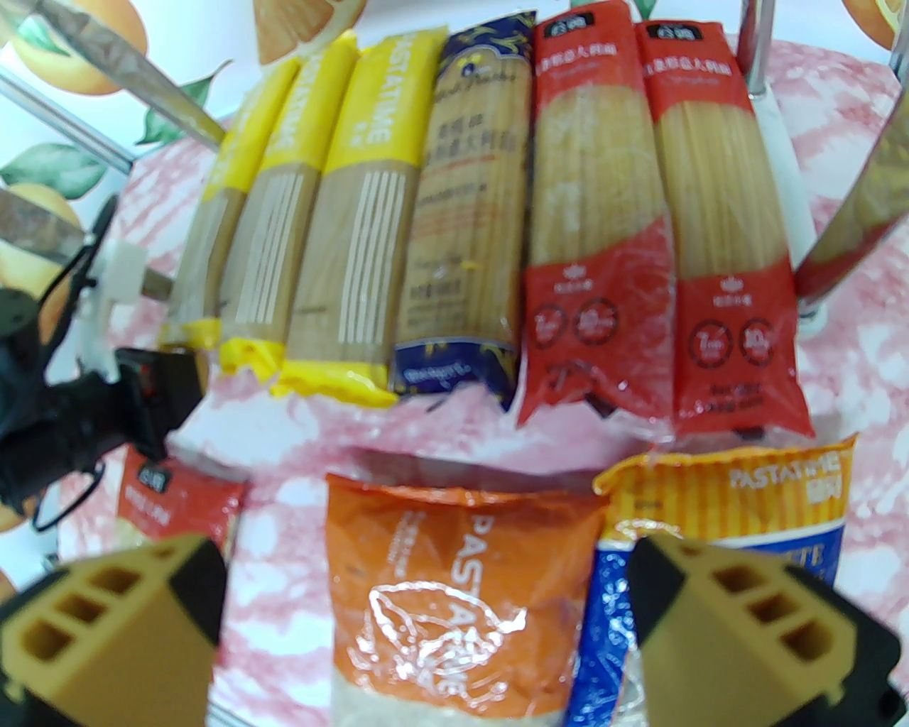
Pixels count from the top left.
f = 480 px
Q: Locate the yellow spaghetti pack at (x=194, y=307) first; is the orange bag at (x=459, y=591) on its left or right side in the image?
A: right
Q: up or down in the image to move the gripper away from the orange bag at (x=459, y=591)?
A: up
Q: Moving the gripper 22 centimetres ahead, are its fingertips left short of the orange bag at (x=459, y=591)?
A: nope
